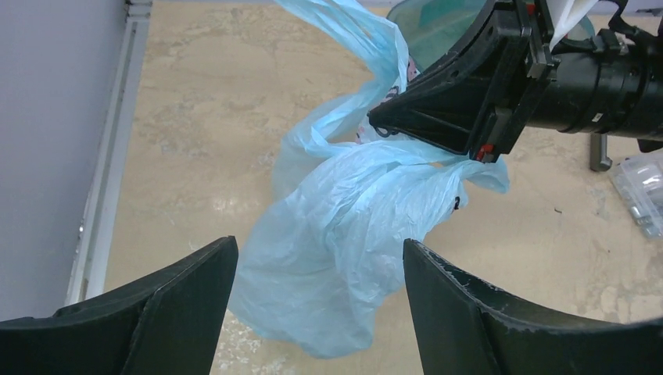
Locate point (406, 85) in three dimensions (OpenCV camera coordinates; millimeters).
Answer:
(53, -80, 256)

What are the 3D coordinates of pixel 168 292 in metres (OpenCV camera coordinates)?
(-0.043, 0.026, 0.086)

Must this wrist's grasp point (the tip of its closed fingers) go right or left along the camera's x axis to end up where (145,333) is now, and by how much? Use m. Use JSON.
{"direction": "left", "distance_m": 0.036}

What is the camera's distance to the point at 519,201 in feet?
1.771

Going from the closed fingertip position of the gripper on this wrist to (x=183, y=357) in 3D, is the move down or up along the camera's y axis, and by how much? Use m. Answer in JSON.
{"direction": "down", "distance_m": 0.023}

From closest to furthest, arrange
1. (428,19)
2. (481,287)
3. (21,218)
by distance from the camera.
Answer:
(481,287) < (21,218) < (428,19)

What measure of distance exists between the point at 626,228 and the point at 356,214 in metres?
0.563

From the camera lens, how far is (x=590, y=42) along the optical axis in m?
0.199

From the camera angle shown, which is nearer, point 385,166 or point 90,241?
point 385,166

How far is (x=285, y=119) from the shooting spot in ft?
1.810

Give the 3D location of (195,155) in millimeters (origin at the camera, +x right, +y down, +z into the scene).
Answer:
(-217, -53, 511)

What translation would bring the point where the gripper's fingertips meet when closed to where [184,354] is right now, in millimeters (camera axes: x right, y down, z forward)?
(-36, 23, -53)

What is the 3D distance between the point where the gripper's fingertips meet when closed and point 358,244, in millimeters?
73

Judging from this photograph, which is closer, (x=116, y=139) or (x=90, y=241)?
(x=90, y=241)

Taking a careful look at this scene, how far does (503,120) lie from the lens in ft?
0.696

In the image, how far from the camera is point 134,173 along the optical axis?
49.1 cm

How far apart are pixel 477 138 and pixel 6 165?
49.6 centimetres

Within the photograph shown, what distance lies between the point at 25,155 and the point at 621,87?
0.583 m

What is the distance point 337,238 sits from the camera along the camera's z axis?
9.06 inches

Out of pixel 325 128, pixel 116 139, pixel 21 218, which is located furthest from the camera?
pixel 116 139

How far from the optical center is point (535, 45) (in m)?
0.176

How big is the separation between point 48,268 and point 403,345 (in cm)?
47.6

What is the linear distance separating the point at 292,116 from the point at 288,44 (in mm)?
157

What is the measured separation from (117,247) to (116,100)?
25.9 centimetres

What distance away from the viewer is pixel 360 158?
0.236 m

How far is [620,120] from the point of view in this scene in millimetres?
203

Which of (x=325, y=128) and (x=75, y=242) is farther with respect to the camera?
(x=75, y=242)
